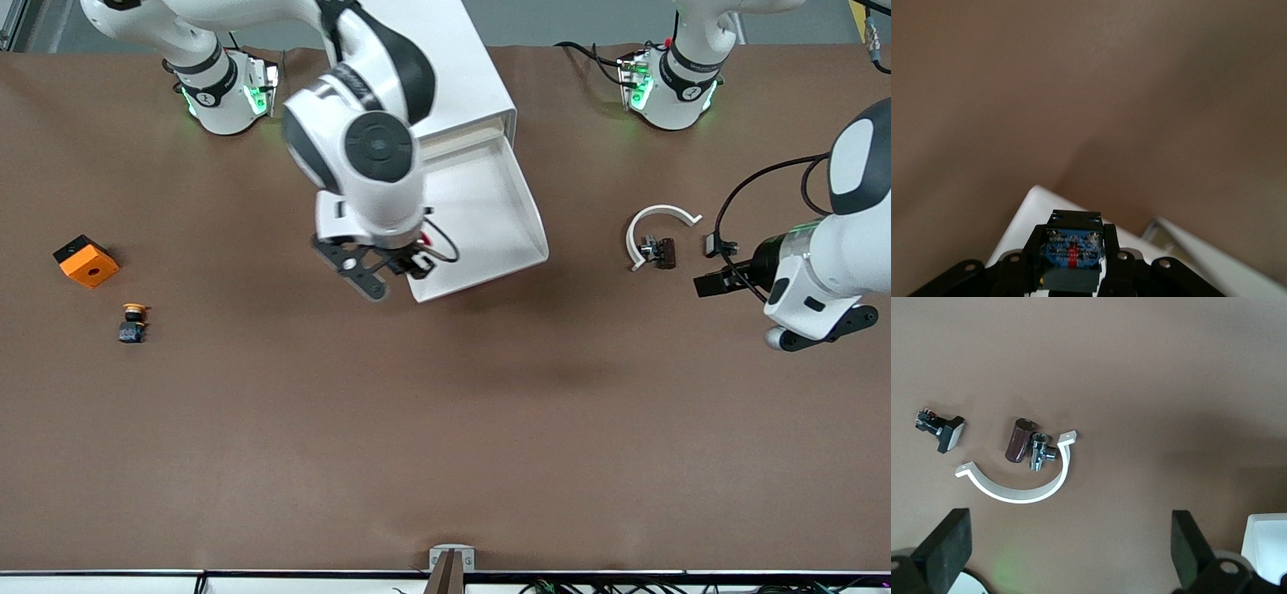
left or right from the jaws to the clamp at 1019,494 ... Left.
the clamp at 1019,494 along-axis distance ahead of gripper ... 375 millimetres.
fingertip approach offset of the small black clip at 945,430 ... 315 millimetres.
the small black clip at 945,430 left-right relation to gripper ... Left.
